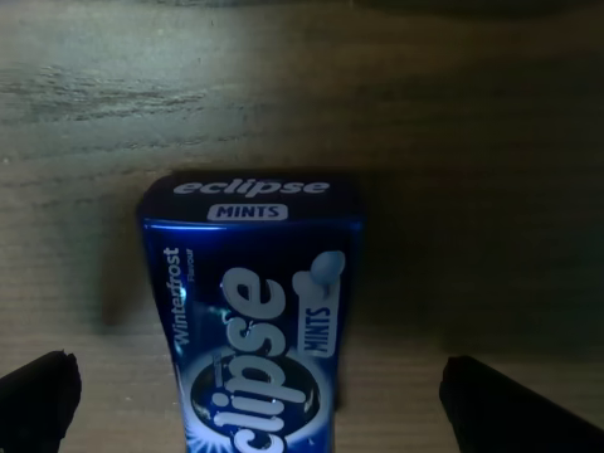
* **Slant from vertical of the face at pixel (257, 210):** 4°
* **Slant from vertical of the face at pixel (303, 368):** 90°
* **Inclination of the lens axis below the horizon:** 63°
